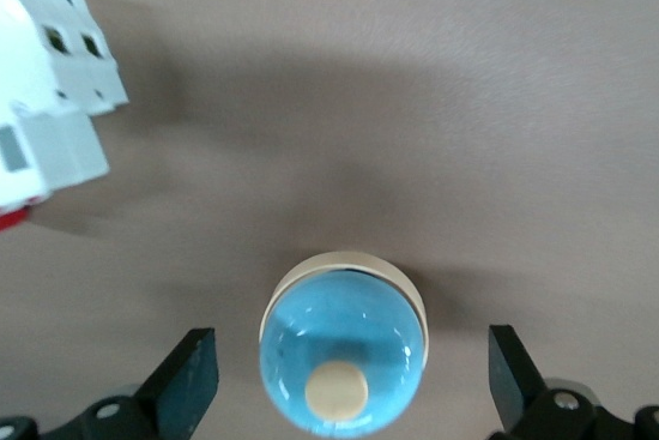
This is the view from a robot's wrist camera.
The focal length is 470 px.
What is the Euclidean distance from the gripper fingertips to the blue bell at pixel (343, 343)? Estimated at 2.0 centimeters.
